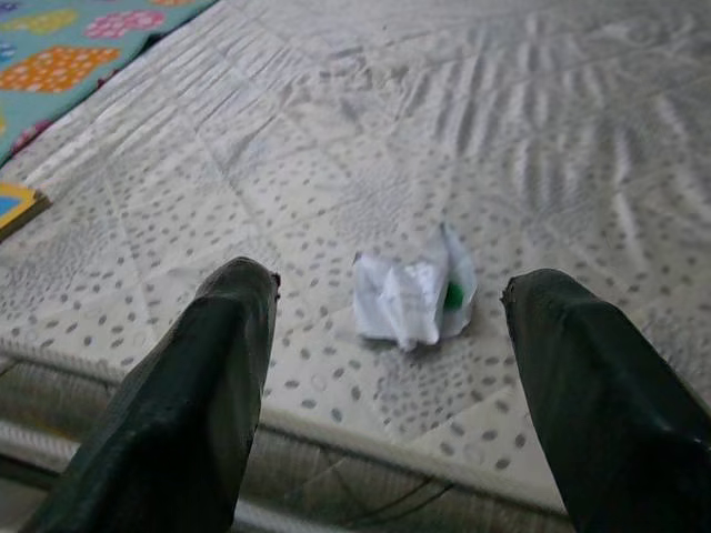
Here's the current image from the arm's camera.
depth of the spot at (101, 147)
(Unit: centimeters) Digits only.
49.2
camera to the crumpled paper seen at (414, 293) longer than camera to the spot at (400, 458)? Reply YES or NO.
YES
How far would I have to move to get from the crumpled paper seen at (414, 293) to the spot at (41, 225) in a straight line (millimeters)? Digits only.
349
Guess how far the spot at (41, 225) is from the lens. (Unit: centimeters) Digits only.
40.3
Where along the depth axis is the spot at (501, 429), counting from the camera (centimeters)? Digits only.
25.3
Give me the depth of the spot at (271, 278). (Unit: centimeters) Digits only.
9.9
